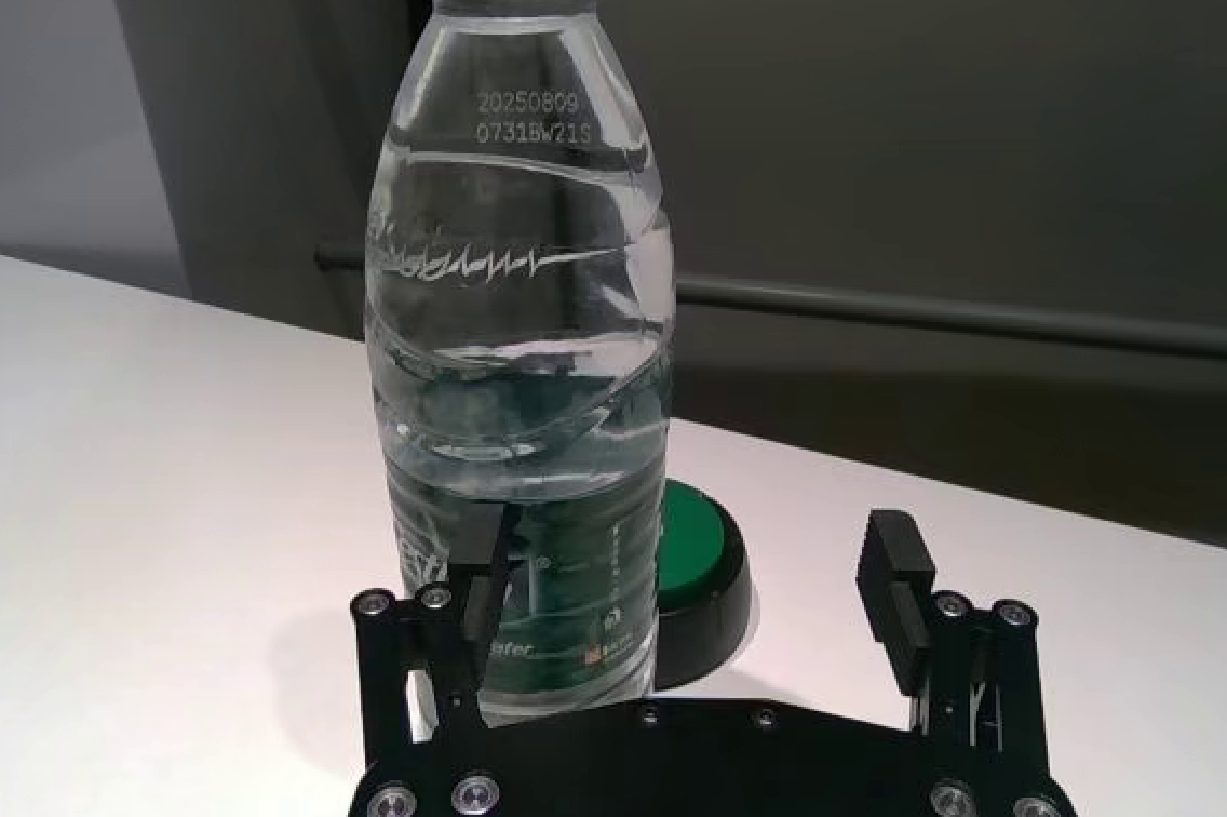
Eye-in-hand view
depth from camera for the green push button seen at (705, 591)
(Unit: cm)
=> 27.2cm
